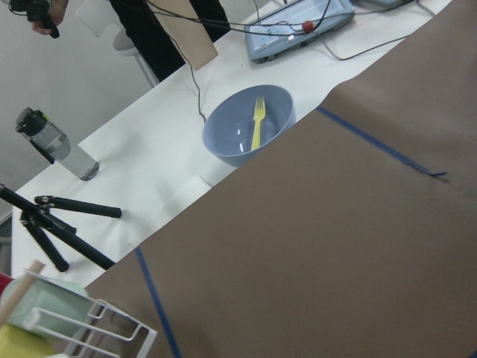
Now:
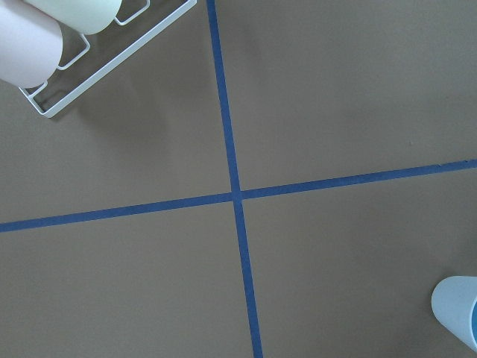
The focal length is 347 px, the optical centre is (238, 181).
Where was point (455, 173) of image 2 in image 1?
out of view
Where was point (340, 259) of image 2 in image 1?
out of view
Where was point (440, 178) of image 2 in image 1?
out of view
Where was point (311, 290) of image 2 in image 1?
out of view
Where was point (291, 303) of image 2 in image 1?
out of view
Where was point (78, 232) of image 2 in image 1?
out of view
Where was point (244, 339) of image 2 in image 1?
out of view
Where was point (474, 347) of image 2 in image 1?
out of view
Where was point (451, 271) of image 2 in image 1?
out of view
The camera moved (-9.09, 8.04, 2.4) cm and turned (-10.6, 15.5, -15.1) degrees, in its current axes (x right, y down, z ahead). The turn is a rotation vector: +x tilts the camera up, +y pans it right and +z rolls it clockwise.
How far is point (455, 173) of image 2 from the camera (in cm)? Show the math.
Match in image 1: out of view, so can't triangulate
Estimated depth: about 39.4 cm
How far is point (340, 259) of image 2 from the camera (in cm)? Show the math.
Match in image 1: out of view, so can't triangulate
Estimated depth: about 38.7 cm
